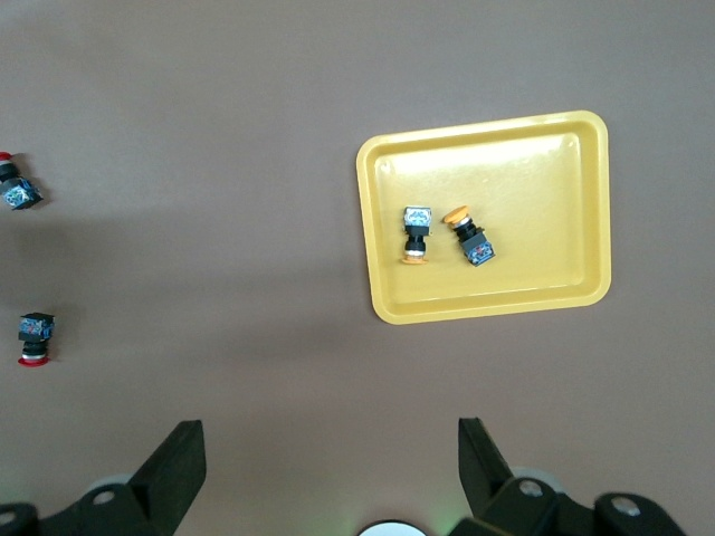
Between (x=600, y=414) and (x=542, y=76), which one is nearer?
(x=542, y=76)

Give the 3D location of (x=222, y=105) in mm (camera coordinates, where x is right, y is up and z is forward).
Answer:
(-194, 232, 608)

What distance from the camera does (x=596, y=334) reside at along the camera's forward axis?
637mm

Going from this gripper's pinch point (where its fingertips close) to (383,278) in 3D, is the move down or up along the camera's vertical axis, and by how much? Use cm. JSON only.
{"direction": "up", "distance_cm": 4.7}

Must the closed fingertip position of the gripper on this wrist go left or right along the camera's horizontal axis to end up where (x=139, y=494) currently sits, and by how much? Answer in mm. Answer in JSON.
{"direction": "left", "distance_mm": 47}

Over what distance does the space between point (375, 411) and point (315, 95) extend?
1.572 ft

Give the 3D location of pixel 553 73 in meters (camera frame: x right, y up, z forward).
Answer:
(0.261, 0.265, 0.577)

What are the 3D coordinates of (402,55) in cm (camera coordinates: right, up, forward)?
(5.8, 29.1, 58.3)

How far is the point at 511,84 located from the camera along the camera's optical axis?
582mm

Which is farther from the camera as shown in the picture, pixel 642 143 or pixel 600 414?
pixel 600 414

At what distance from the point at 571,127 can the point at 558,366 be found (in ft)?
1.14

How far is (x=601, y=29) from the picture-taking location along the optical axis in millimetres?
564

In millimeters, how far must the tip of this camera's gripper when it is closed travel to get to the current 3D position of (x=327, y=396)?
534

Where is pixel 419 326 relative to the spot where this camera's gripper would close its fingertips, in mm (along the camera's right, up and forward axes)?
(100, -25, 485)

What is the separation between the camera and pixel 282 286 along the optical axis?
65.0 centimetres

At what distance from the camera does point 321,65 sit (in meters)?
0.59

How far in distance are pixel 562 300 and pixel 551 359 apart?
9.7cm

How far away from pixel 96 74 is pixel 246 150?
23.8cm

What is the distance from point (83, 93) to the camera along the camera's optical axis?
24.21 inches

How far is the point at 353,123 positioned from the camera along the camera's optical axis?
1.977 feet

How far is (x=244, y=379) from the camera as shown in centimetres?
68.0

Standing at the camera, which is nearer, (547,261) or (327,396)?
(547,261)

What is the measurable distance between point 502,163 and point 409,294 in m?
0.23

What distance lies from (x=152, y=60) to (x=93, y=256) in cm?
30.2

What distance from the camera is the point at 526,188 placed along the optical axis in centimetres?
60.8
